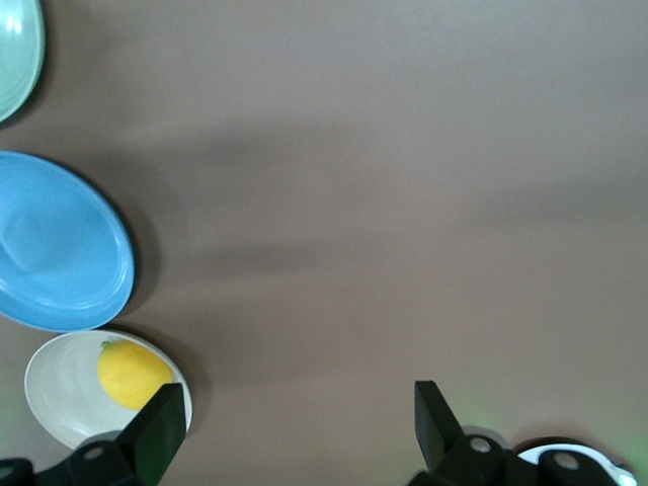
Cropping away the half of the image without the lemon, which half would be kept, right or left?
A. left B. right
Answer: A.
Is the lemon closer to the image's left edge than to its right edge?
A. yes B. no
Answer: A.
